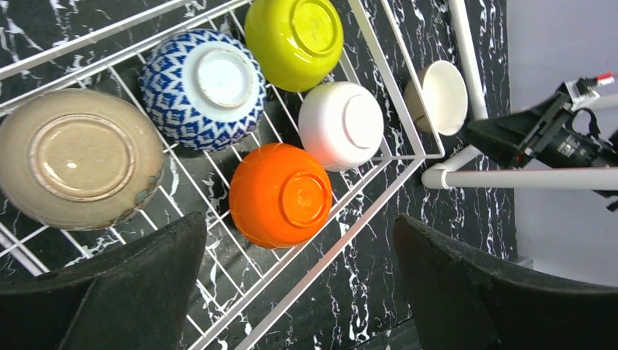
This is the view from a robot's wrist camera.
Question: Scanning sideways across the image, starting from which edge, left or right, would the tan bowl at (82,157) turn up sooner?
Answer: left

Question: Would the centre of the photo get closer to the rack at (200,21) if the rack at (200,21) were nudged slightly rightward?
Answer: yes

